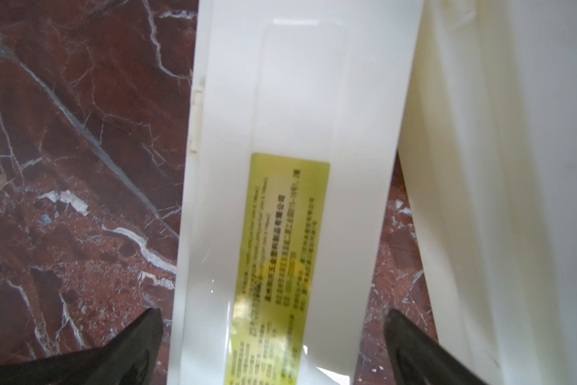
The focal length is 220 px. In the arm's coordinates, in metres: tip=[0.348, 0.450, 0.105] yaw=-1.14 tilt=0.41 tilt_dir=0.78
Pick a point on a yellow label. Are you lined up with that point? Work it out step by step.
Yellow label: at (287, 182)
Spot straight below the gripper: (271, 318)
Offset right in the image ~ 0.007 m
Offset up in the image ~ 0.053 m
Image right, in the arm's axes = (cos(yaw), sin(yaw)) = (cos(-1.14), sin(-1.14)) = (0.418, -0.909)
Image up, in the arm's axes = (-sin(yaw), cos(yaw)) = (0.909, 0.418)
Move = offset right * image right + offset up * image up = 0.007 * (0.418, -0.909) + 0.053 * (0.909, 0.418) = (0.051, 0.016) m
Goal = tip + move = (0.348, 0.450) + (0.051, 0.016) = (0.399, 0.466) m
Distance to move = sqrt(0.051**2 + 0.016**2) = 0.053 m
Lined up (within 0.02 m)? 0.053 >= 0.02, so no
